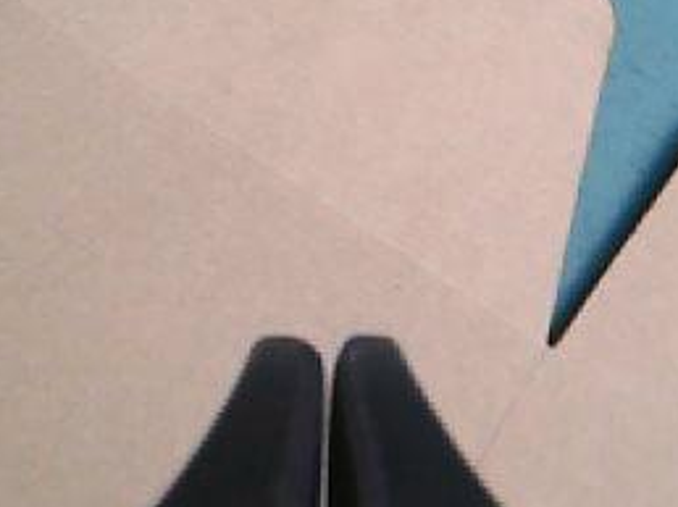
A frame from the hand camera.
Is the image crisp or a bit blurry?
A bit blurry and low-resolution.
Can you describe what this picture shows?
Two dark gripper fingers point across a plain pinkish-beige surface, with part of a blue, pointed object at the upper right.
Compared to the point at <277, 474>, how much farther from the lens is the point seen at <589, 264>?
about 276 mm
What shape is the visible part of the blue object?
It is a long wedge that tapers to a sharp point.
